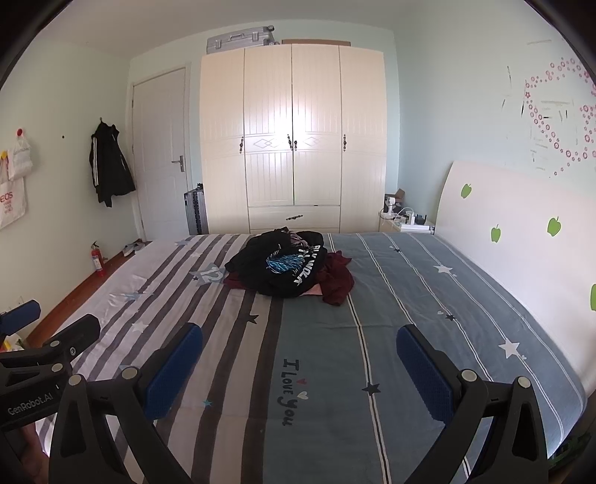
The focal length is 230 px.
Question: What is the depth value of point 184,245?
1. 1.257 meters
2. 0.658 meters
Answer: 1.

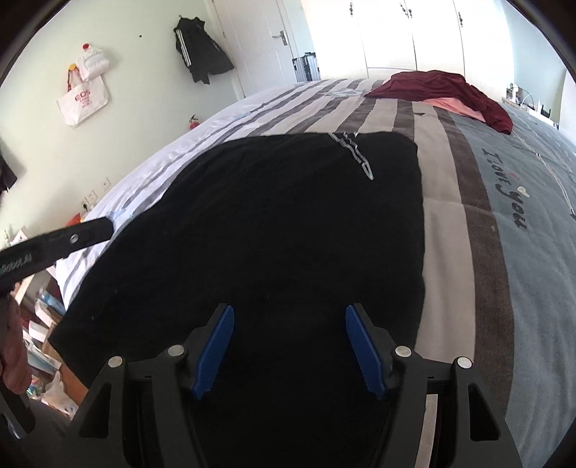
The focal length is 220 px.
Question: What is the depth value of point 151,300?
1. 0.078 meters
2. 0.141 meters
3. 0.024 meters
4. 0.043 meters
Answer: 2.

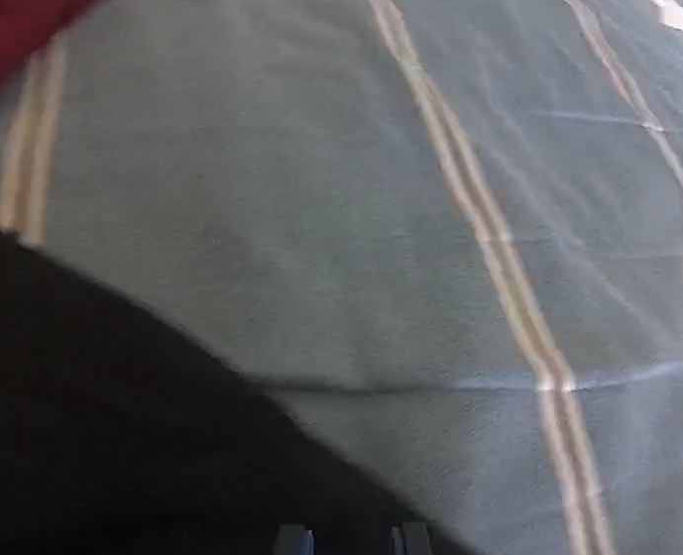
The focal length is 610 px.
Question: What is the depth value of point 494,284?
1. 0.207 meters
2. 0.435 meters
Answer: 1.

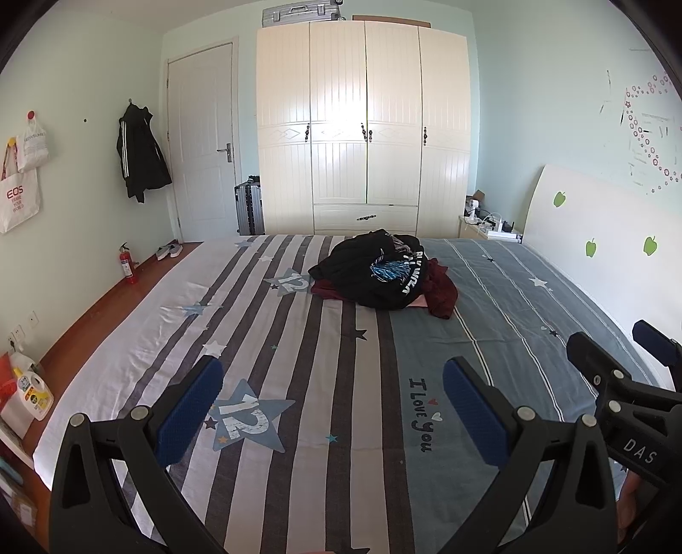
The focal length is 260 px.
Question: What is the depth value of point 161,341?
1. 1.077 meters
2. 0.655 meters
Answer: 2.

